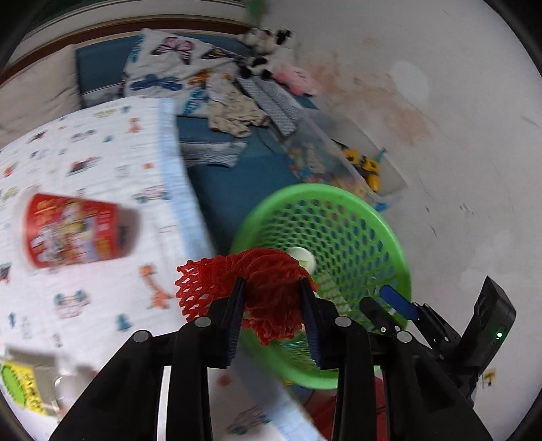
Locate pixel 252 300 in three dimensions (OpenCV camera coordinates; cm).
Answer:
(-1.0, 3.8, 11.0)

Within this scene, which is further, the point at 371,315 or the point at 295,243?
the point at 295,243

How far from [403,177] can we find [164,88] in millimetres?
1099

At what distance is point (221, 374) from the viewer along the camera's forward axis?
16.6 cm

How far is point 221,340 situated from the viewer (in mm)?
67

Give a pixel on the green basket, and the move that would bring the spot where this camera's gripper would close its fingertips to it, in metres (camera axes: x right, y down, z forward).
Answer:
[390,234], offset (0.190, -0.029, 0.162)

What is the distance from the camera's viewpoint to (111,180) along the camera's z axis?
216mm

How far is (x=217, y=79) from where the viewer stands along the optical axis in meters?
0.784

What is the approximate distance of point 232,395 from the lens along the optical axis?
157 millimetres

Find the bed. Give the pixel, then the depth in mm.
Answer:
(102,271), 165 mm

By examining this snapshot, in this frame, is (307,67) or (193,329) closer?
(193,329)

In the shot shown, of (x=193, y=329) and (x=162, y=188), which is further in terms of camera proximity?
(x=162, y=188)

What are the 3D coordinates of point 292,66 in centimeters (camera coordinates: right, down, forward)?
(11.7, -85.2, 83.1)

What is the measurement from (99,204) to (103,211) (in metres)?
0.011

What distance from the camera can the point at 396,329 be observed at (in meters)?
0.141

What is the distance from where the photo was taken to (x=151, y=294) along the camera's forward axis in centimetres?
17.9

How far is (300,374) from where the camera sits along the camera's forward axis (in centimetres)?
17.5

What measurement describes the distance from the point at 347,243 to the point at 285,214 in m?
0.139

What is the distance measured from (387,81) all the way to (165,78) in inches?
38.17
